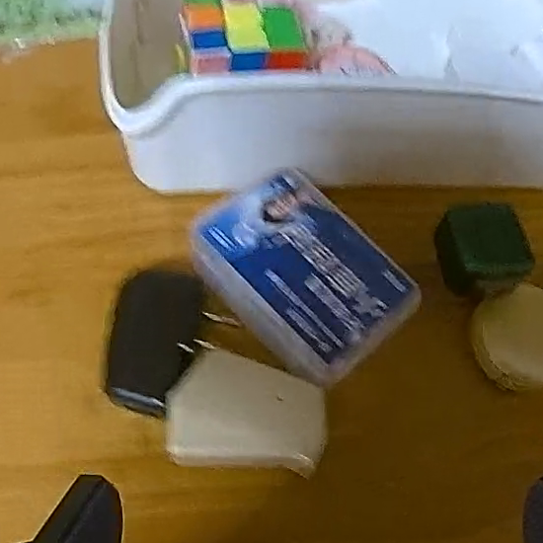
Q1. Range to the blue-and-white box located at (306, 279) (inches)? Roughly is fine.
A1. 9 in.

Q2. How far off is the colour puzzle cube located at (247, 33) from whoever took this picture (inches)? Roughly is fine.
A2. 10 in.

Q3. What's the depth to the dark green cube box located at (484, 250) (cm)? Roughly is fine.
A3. 25 cm.

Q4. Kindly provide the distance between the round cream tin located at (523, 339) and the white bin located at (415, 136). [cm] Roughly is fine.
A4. 10 cm.

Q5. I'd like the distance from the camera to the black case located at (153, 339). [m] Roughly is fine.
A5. 0.23 m.

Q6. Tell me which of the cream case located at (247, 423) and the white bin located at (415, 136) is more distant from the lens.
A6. The white bin.

